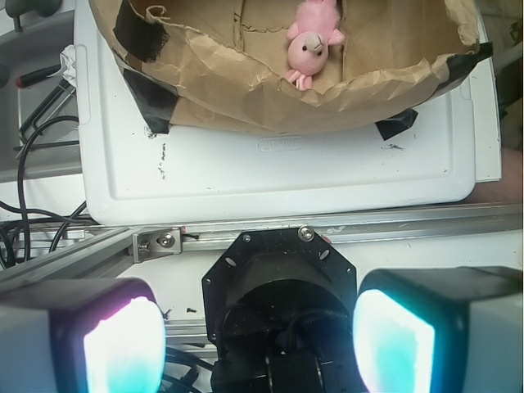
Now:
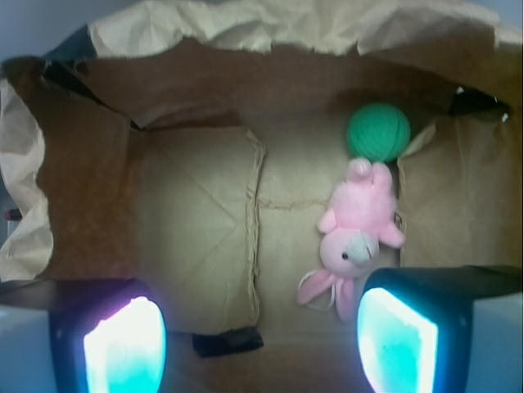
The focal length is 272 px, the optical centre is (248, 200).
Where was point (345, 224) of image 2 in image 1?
[304, 29]
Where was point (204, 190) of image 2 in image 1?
[201, 17]
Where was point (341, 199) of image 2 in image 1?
[302, 12]
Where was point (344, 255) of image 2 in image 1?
[304, 47]
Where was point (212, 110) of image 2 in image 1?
out of view
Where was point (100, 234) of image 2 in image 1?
hidden
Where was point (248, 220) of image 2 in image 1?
[235, 38]
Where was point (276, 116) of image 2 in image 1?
out of view
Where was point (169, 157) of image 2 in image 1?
out of view
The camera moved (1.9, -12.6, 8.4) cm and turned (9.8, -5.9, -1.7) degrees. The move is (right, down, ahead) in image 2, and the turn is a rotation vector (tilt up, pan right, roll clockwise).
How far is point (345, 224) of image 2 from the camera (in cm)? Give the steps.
In image 1: (304, 29)
Lens distortion: too large to triangulate
Depth ≈ 17.0 cm
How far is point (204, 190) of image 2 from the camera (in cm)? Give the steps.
In image 1: (201, 17)
Lens distortion: too large to triangulate
Depth ≈ 20.2 cm
